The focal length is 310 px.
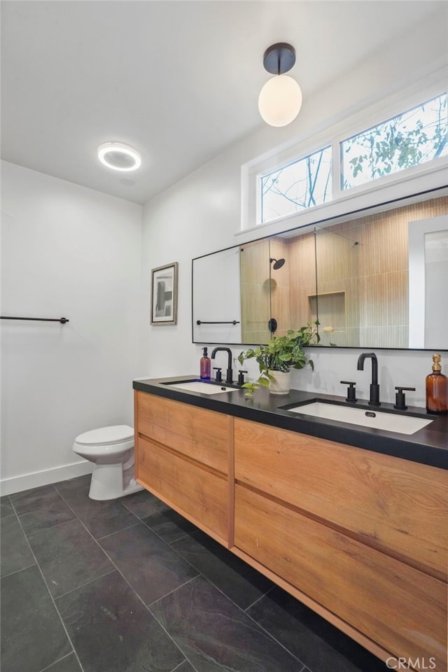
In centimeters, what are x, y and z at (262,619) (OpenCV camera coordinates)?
(16, 116, 128)

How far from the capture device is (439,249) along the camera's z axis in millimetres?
1250

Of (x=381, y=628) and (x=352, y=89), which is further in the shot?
(x=352, y=89)

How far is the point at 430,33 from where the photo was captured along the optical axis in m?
1.31

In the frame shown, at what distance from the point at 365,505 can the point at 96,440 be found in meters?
1.87

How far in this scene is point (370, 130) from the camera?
5.16 ft

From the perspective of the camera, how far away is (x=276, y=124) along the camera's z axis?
1503 millimetres

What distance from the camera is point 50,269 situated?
2.59m

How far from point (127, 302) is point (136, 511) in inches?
72.2

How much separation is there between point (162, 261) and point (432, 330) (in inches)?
87.3

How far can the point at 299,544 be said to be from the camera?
3.59 feet

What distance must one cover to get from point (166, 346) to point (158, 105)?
5.71 feet

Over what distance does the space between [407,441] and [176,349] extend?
202 cm

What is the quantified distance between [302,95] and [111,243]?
78.5 inches

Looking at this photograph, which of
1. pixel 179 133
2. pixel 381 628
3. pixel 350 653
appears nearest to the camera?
pixel 381 628

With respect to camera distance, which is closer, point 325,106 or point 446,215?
point 446,215

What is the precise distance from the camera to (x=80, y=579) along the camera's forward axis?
1500 mm

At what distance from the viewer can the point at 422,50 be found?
1327 millimetres

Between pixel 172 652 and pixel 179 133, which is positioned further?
pixel 179 133

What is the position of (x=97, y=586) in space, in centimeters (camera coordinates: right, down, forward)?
(-59, 117, 146)

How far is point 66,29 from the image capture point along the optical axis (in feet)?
4.54

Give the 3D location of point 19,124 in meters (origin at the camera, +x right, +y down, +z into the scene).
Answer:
(-1.30, -1.35, 1.98)

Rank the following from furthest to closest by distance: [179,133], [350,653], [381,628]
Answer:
[179,133] → [350,653] → [381,628]
